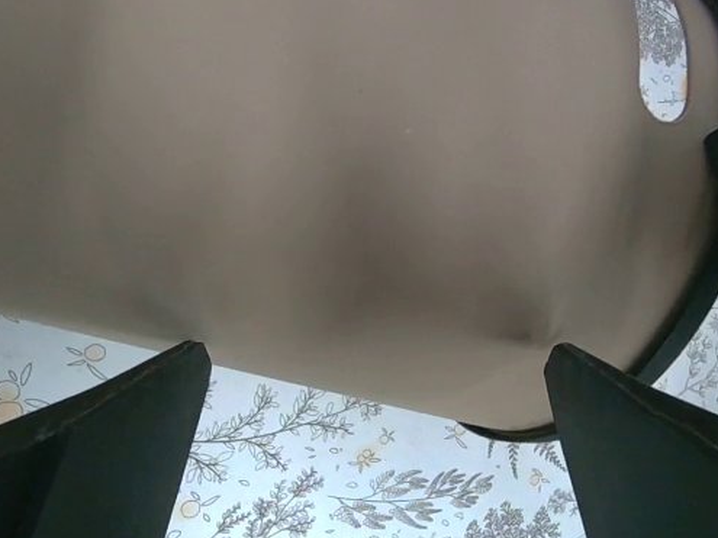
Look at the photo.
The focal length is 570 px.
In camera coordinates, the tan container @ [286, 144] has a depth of 13 centimeters.
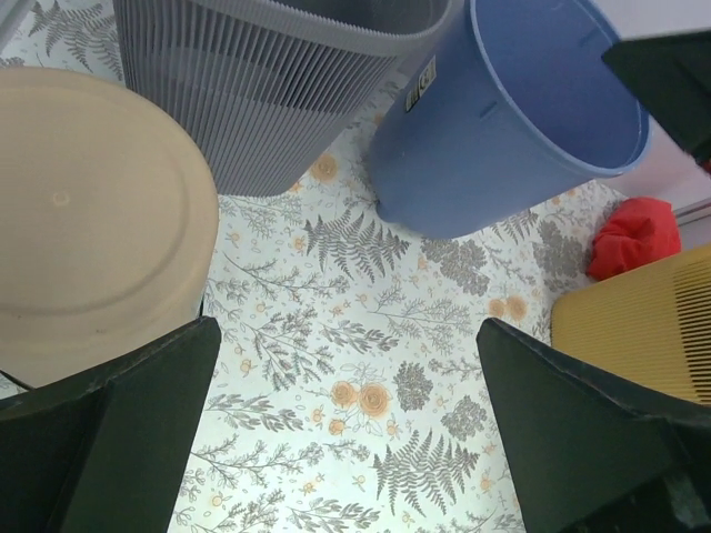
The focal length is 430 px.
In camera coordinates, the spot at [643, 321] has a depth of 55 centimeters.
